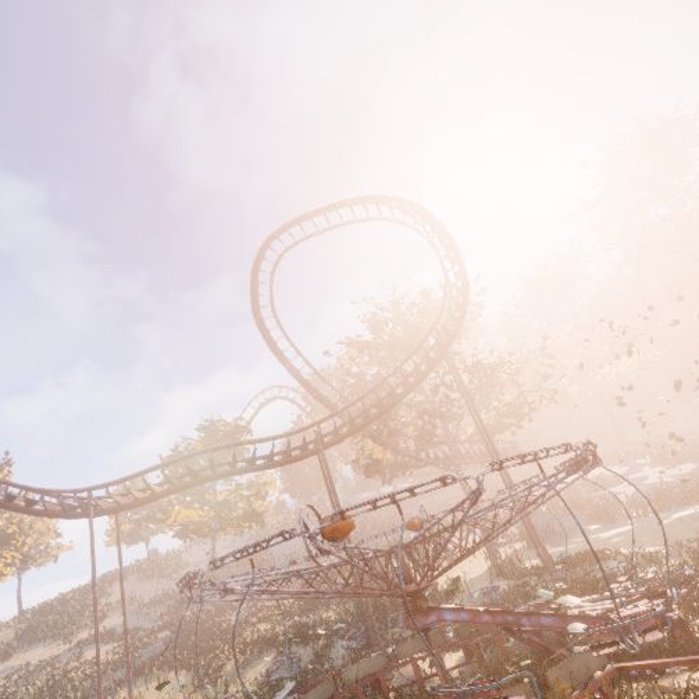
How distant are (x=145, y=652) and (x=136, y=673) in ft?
26.1

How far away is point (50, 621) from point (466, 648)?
165 ft

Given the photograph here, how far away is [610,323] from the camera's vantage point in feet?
79.4

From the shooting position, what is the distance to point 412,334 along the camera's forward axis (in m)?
31.9

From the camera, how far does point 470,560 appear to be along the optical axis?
31.2m

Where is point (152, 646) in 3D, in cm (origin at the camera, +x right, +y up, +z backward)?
(-1447, -2165, -3150)

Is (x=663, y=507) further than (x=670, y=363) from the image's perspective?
No

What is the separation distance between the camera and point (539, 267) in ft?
210

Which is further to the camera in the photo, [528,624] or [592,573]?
[592,573]

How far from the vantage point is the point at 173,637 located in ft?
107

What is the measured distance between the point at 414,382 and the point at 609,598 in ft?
39.6

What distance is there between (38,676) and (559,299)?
65341 mm

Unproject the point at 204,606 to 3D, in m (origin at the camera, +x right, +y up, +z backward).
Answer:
(-12.82, -22.56, -38.29)

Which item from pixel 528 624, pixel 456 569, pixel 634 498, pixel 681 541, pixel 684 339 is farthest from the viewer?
pixel 684 339

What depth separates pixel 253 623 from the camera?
3082cm

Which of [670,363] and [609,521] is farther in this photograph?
[670,363]

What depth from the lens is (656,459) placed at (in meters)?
46.0

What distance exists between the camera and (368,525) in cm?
5735

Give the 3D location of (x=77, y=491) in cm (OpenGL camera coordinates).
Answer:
(-1212, -629, -1883)

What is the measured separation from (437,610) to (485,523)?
23.0 meters

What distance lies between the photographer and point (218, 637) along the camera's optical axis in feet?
95.5

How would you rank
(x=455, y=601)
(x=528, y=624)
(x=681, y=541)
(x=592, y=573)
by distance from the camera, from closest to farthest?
(x=528, y=624), (x=592, y=573), (x=681, y=541), (x=455, y=601)

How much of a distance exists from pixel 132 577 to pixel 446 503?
140 ft
